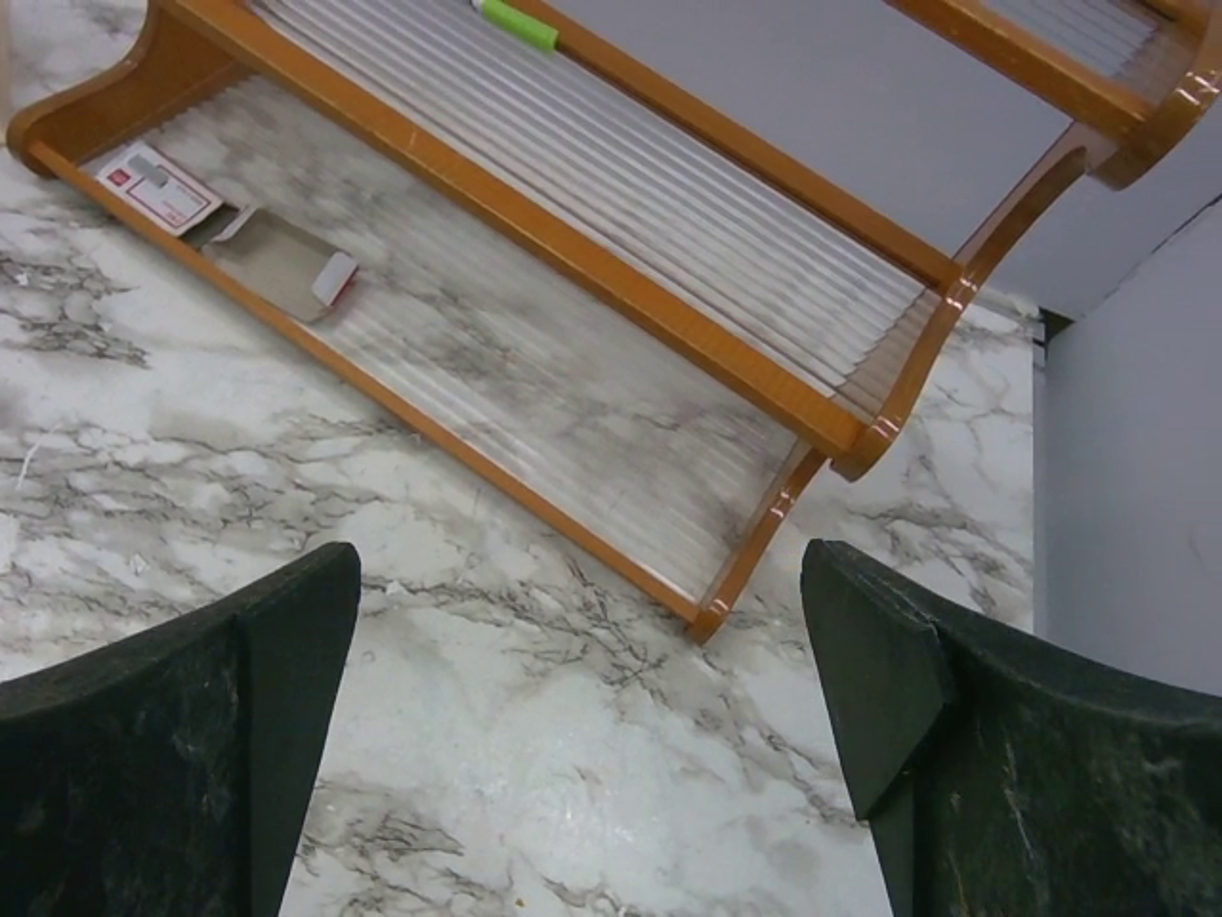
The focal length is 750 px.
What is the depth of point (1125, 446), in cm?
52.8
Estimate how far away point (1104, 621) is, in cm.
47.9
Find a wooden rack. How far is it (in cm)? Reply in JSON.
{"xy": [770, 297], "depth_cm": 50.9}
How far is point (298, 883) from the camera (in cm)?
32.0
